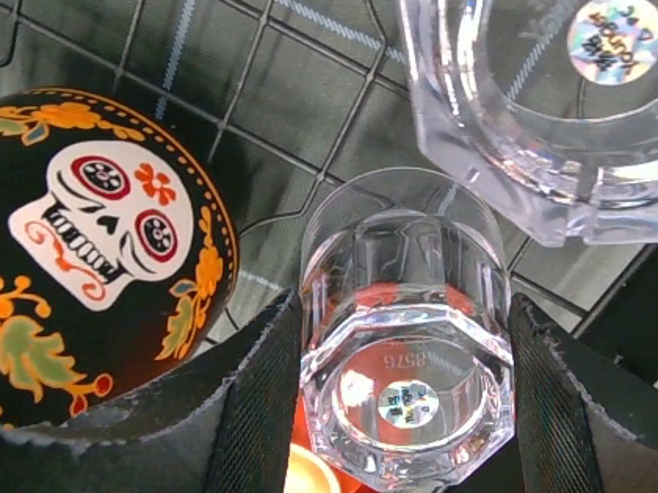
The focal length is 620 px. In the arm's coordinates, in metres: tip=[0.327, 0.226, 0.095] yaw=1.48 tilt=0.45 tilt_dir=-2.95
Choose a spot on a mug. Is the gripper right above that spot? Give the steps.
Mug: pixel (77, 246)
Going straight down, the gripper lands at: (407, 304)
Error right in the picture ≈ -0.076 m
Error up in the picture ≈ 0.015 m
Picture right, in the arm's axes = (cos(yaw), sin(yaw)) = (cos(1.48), sin(1.48)) = (0.091, 0.996)
Picture up, in the arm's axes = (-sin(yaw), cos(yaw)) = (-0.996, 0.091)
Move = error right · picture right + error up · picture up = -0.076 · (0.091, 0.996) + 0.015 · (-0.996, 0.091) = (-0.022, -0.074) m
Goal = tip + move = (0.327, 0.226) + (-0.022, -0.074) = (0.305, 0.152) m
Distance to move = √((-0.022)² + (-0.074)²) = 0.077 m
Lined up (within 0.02 m)? 0.077 ≥ 0.02, so no
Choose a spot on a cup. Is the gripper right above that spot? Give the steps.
Cup: pixel (408, 387)
Going straight down, the gripper lands at: (407, 304)
Error right in the picture ≈ 0.004 m
Error up in the picture ≈ -0.008 m
Picture right, in the arm's axes = (cos(yaw), sin(yaw)) = (cos(1.48), sin(1.48)) = (0.091, 0.996)
Picture up, in the arm's axes = (-sin(yaw), cos(yaw)) = (-0.996, 0.091)
Move = error right · picture right + error up · picture up = 0.004 · (0.091, 0.996) + (-0.008) · (-0.996, 0.091) = (0.008, 0.003) m
Goal = tip + move = (0.327, 0.226) + (0.008, 0.003) = (0.335, 0.229) m
Distance to move = √(0.008² + 0.003²) = 0.009 m
Lined up (within 0.02 m)? 0.009 < 0.02, so yes
